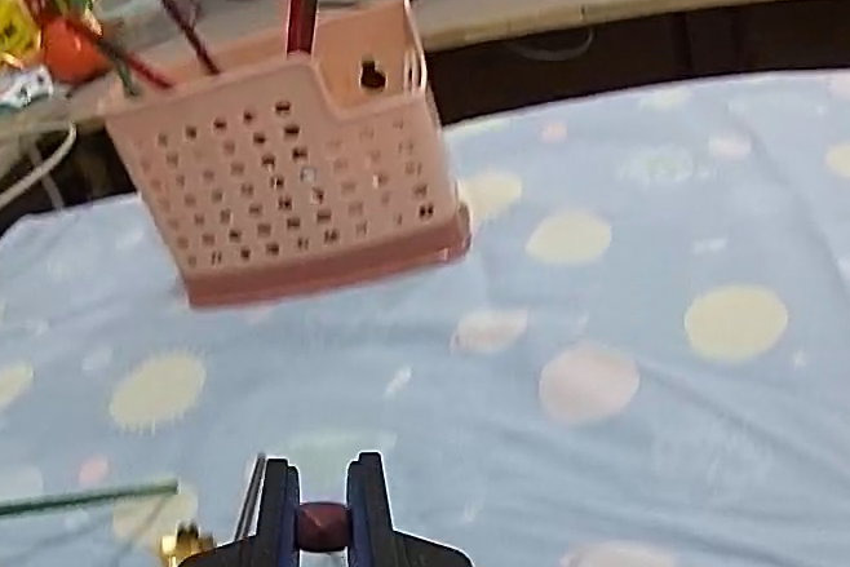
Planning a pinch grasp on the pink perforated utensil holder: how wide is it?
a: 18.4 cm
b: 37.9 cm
a
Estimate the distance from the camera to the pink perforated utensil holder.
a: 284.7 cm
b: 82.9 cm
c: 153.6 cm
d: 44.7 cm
d
